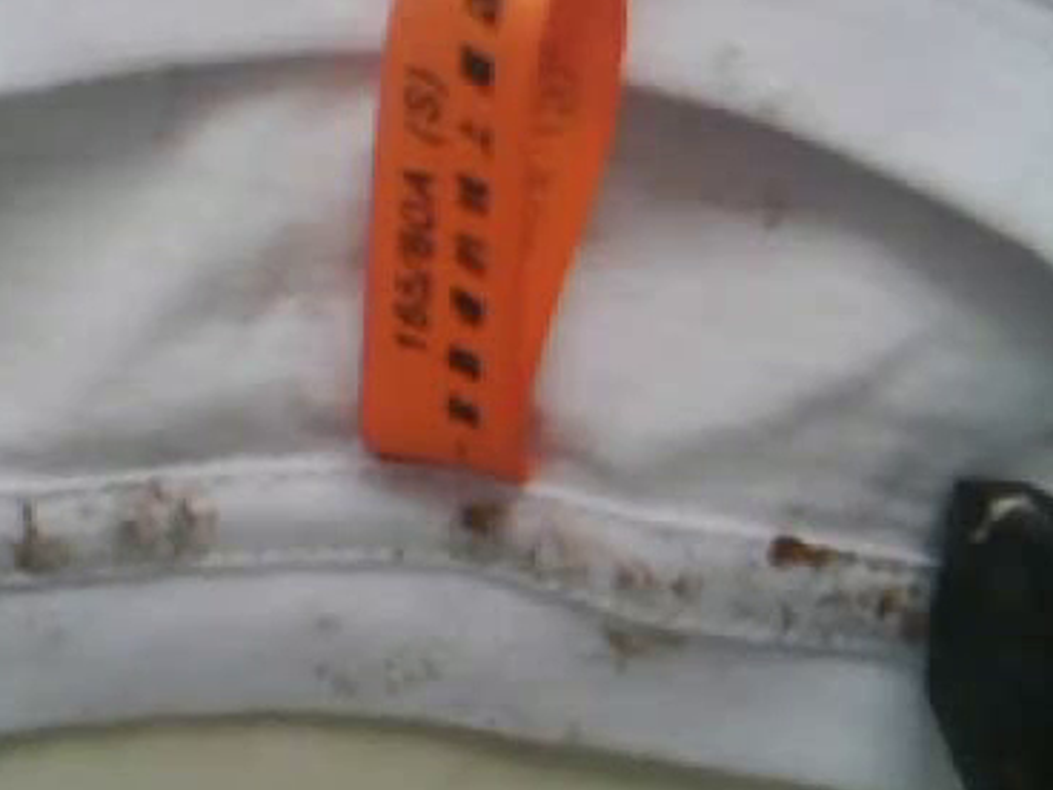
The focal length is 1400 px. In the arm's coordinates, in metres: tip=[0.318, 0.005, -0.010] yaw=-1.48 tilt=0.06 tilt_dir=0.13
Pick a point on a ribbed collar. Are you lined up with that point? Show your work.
Ribbed collar: pixel (321, 585)
Going straight down, the gripper lands at: (394, 550)
Error right in the image ≈ -0.006 m
Error up in the image ≈ -0.003 m
Image right, in the arm's axes = (cos(yaw), sin(yaw)) = (cos(-1.48), sin(-1.48)) = (0.091, -0.996)
Image up, in the arm's axes = (-sin(yaw), cos(yaw)) = (0.996, 0.091)
Move = error right * image right + error up * image up = -0.006 * (0.091, -0.996) + (-0.003) * (0.996, 0.091) = (-0.004, 0.006) m
Target = tip + move = (0.318, 0.005) + (-0.004, 0.006) = (0.314, 0.011) m
Distance to move = sqrt((-0.004)^2 + 0.006^2) = 0.007 m
Lined up (within 0.02 m)? 0.007 < 0.02, so yes
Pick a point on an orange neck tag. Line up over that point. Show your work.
Orange neck tag: pixel (493, 187)
Going straight down, the gripper lands at: (394, 550)
Error right in the image ≈ 0.007 m
Error up in the image ≈ 0.036 m
Image right, in the arm's axes = (cos(yaw), sin(yaw)) = (cos(-1.48), sin(-1.48)) = (0.091, -0.996)
Image up, in the arm's axes = (-sin(yaw), cos(yaw)) = (0.996, 0.091)
Move = error right * image right + error up * image up = 0.007 * (0.091, -0.996) + 0.036 * (0.996, 0.091) = (0.036, -0.004) m
Target = tip + move = (0.318, 0.005) + (0.036, -0.004) = (0.354, 0.001) m
Distance to move = sqrt(0.036^2 + (-0.004)^2) = 0.036 m
Lined up before moving (within 0.02 m)? 0.036 >= 0.02, so no
